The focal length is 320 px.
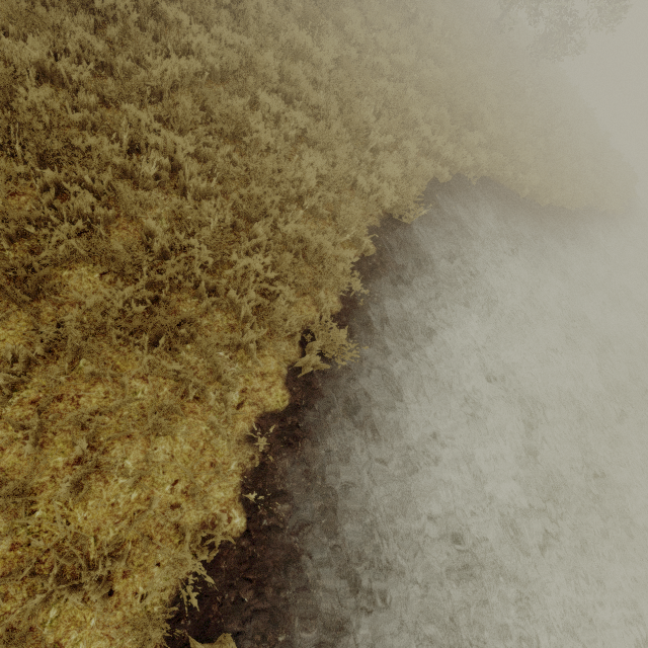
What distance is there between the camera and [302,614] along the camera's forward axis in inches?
133

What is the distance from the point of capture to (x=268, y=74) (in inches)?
253

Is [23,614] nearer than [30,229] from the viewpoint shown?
Yes

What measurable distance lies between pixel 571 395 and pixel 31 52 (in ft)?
38.4

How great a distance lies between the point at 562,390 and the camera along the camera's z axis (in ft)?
25.4

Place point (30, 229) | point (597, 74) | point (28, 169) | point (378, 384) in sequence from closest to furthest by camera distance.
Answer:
point (30, 229), point (28, 169), point (378, 384), point (597, 74)

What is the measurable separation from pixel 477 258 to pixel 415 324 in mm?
3515

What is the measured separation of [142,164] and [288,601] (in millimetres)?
5488

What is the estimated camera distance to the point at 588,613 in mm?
5316

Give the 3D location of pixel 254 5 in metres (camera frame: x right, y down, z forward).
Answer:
(-1.54, -7.09, 7.21)

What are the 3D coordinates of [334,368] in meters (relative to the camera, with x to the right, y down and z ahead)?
(0.16, 0.65, 4.80)

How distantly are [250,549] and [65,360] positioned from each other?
2.62 meters

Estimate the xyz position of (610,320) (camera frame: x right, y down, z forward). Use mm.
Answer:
(9594, -119, 10867)

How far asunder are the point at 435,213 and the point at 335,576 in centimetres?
771

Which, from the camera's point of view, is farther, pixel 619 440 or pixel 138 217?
pixel 619 440

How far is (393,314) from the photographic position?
233 inches

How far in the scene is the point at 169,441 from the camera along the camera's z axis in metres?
3.40

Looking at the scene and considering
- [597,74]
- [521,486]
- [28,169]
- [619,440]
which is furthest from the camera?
[597,74]

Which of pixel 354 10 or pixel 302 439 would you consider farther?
pixel 354 10

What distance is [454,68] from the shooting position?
12328mm

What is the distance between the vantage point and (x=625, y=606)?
18.9 ft

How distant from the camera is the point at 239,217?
201 inches

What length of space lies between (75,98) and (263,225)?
9.31ft
